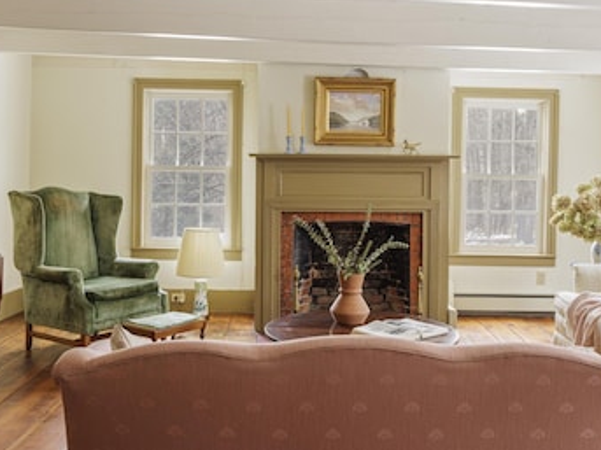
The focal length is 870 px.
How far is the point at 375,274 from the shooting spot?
24.6ft

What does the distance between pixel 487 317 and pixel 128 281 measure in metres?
3.35

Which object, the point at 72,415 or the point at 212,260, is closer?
the point at 72,415

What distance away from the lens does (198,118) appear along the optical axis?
796cm

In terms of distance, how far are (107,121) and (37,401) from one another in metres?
3.52

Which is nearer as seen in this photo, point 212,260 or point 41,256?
point 41,256

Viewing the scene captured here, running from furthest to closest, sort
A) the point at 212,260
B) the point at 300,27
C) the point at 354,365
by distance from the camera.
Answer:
the point at 212,260 > the point at 300,27 > the point at 354,365

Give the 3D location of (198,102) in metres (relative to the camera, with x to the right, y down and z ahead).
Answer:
(-0.91, -1.11, 7.96)

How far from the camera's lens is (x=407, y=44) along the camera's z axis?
17.9ft

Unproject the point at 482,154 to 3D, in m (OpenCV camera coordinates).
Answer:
(1.69, -0.65, 8.03)

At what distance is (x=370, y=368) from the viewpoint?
8.27ft

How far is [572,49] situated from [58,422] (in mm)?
3787

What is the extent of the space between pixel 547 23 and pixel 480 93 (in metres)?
2.62

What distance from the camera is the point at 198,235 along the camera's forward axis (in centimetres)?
717

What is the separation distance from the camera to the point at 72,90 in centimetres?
787

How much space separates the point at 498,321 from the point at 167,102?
3576mm

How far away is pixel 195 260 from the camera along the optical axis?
281 inches

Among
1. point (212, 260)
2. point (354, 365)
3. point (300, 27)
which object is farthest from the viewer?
point (212, 260)

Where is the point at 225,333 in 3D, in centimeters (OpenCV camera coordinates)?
(-60, 87, 696)

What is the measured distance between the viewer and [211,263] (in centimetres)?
716

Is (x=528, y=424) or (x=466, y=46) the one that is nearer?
(x=528, y=424)

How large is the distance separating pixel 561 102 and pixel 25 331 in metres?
4.99

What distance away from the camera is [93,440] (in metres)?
2.64
